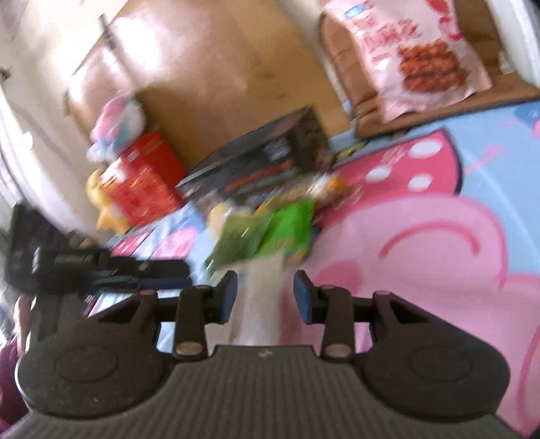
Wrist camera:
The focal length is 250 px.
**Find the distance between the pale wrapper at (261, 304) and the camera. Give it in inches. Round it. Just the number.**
7

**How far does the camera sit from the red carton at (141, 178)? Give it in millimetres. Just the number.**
553

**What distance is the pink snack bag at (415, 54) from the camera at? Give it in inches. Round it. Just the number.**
10

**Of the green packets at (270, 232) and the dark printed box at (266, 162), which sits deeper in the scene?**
dark printed box

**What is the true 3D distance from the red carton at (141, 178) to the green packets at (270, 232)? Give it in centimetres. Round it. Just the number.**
45

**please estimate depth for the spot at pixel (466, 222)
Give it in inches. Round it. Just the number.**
5

